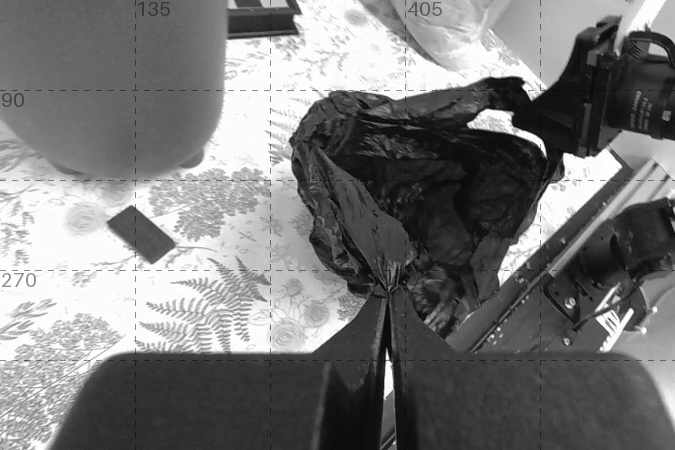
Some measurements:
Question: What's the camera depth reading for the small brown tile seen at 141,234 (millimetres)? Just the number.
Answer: 418

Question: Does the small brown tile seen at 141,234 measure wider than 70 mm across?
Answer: Nope

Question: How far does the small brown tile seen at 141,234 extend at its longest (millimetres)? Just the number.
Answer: 64

